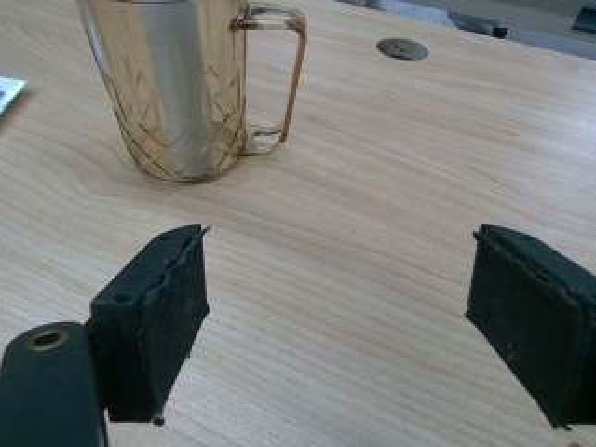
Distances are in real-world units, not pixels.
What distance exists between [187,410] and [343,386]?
60 mm

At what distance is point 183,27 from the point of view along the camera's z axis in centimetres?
17.4

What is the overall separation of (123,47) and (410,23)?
0.347 meters

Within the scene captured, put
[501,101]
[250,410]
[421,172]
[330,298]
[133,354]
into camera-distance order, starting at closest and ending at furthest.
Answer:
[133,354], [250,410], [330,298], [421,172], [501,101]

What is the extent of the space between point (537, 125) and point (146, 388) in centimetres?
32.8

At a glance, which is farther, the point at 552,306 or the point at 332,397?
the point at 332,397

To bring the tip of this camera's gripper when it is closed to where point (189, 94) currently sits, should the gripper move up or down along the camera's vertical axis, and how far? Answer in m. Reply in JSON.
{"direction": "up", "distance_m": 0.070}

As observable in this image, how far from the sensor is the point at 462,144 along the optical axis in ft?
0.915

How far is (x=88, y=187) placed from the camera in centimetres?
23.1

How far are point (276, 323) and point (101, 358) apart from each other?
0.116 meters

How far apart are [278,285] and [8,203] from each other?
15.5cm

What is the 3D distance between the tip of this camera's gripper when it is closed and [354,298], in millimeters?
83

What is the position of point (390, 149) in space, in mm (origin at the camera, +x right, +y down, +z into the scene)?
(62, -49, 270)

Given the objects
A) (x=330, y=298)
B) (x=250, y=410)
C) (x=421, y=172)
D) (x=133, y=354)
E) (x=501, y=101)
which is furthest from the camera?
(x=501, y=101)

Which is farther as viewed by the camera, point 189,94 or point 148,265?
point 189,94

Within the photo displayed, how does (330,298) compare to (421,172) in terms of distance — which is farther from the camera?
(421,172)

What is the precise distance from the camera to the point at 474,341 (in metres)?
0.176

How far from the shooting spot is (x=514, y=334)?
0.082 m

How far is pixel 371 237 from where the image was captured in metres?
0.215

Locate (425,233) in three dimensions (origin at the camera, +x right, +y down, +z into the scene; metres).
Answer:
(0.069, 0.006, 0.219)

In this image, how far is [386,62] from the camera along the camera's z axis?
1.183ft

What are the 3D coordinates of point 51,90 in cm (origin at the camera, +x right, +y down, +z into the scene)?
(-18.2, -9.9, 29.9)

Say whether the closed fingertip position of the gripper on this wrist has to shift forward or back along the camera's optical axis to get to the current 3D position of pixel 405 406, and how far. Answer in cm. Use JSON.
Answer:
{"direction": "forward", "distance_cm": 4.3}

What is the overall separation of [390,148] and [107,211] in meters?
0.178

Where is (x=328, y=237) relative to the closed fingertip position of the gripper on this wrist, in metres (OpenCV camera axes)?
(0.006, 0.001, 0.101)

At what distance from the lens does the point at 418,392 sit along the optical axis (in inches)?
6.30

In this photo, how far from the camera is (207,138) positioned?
221 mm
